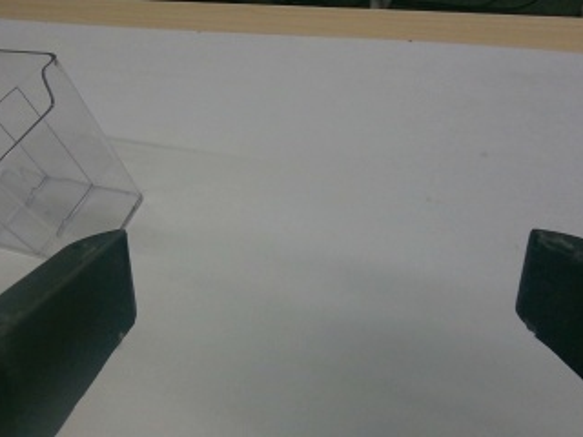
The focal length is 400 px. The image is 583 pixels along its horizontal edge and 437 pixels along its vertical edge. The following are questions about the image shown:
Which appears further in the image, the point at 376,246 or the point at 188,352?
the point at 376,246

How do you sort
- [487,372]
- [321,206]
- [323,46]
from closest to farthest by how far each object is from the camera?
1. [487,372]
2. [321,206]
3. [323,46]

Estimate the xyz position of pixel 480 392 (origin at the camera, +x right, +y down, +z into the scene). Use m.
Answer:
(0.081, 0.075, 0.170)

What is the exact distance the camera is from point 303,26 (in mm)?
402

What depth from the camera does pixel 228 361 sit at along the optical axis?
19.1cm

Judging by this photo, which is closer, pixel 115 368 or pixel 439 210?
pixel 115 368

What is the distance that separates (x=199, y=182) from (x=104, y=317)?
197 mm

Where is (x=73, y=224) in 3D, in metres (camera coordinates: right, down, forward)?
(-0.120, 0.004, 0.216)

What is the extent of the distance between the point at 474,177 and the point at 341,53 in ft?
0.525

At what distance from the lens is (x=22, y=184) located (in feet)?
0.581

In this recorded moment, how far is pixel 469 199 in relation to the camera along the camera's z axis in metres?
0.230

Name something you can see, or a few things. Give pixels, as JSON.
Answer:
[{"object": "box", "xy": [2, 155]}]

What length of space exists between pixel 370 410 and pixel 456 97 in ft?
0.716

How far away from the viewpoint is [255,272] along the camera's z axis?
0.713 feet

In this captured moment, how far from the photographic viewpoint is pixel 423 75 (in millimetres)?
300

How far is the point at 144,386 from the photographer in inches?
7.39

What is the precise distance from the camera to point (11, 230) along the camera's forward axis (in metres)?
0.211

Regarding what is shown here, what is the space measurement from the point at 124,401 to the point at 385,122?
228mm
